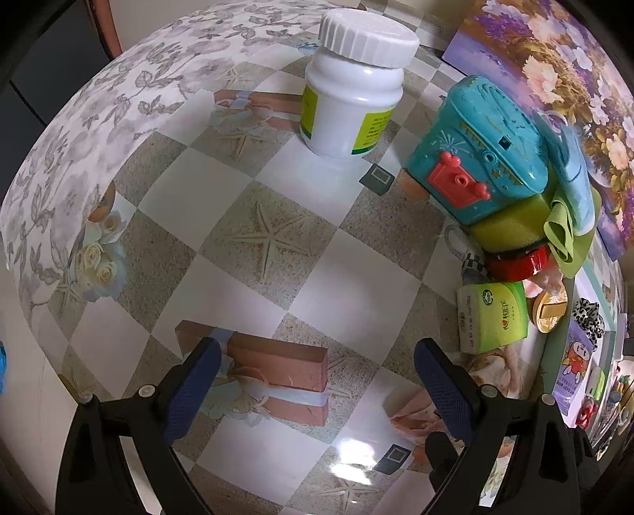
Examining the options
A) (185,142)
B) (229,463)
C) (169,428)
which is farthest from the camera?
(185,142)

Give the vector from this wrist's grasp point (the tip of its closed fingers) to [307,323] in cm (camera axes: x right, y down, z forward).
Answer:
(-0.5, -0.5, 0.9)

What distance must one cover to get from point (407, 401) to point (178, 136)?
26.3cm

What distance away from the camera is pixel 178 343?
127mm

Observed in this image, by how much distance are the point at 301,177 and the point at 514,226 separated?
150 millimetres

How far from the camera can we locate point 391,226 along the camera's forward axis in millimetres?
158

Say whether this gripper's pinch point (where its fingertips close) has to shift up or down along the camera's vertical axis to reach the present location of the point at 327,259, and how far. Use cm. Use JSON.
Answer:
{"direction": "up", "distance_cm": 4.3}

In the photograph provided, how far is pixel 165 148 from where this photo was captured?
150 millimetres

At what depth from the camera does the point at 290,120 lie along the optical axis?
6.56 inches

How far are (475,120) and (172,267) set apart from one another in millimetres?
196

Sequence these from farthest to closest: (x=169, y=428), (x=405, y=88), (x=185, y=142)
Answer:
(x=405, y=88), (x=185, y=142), (x=169, y=428)

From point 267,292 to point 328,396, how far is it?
72 millimetres

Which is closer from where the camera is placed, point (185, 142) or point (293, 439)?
point (293, 439)

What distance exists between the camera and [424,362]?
0.097 m

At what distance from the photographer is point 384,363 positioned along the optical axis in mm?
140

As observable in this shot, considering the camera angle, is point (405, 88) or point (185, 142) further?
point (405, 88)

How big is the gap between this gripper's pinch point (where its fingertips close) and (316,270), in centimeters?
3.9

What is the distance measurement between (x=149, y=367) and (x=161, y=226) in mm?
94

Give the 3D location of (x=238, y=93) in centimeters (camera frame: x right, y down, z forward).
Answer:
(-7.0, -16.1, 16.8)

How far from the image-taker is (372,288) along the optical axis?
14.8 cm

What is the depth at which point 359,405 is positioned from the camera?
13.3 cm

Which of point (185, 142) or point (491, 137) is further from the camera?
point (185, 142)

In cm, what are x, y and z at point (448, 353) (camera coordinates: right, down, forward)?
(9.3, 5.7, 14.6)

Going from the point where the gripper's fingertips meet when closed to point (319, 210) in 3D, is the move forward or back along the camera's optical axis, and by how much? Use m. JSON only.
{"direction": "forward", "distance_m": 0.023}

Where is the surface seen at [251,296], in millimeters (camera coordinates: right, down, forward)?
(-38, 14, 138)

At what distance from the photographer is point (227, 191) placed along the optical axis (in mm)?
149

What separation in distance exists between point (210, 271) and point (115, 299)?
7.8 cm
